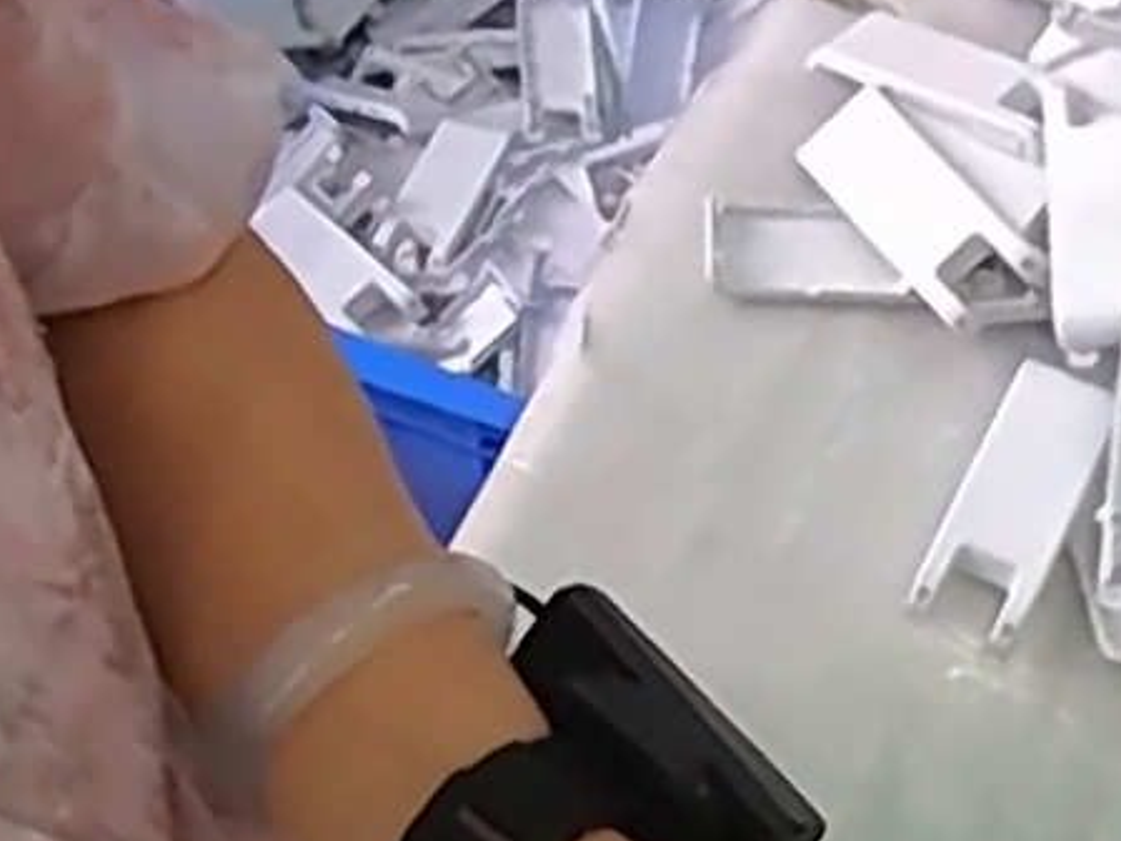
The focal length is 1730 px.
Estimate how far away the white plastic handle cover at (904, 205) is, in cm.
63.3
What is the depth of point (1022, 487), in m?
0.587
